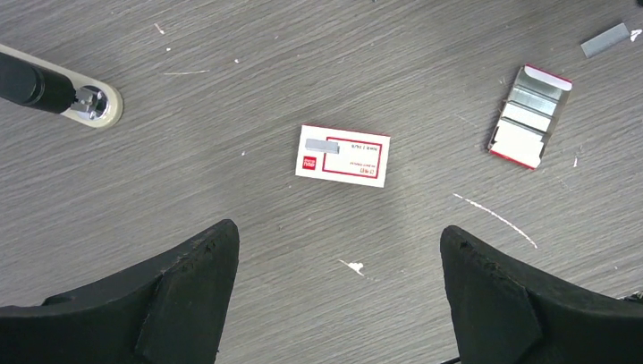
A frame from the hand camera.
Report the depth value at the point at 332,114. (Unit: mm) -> About 304mm
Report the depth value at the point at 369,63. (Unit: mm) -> About 300mm
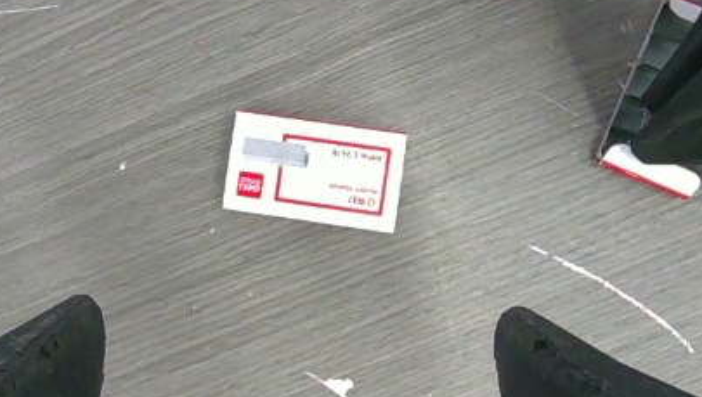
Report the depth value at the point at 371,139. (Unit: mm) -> About 294mm
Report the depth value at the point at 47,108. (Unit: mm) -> About 304mm
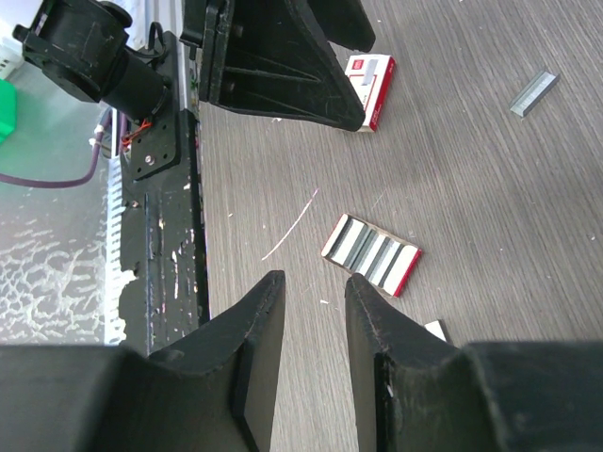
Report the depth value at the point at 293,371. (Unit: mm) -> About 316mm
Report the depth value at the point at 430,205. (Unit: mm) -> About 300mm
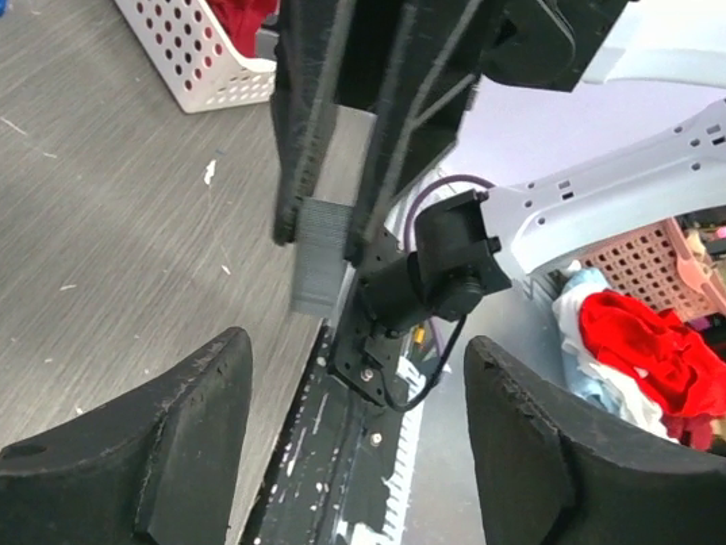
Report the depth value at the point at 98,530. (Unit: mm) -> About 63mm
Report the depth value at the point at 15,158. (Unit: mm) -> About 367mm
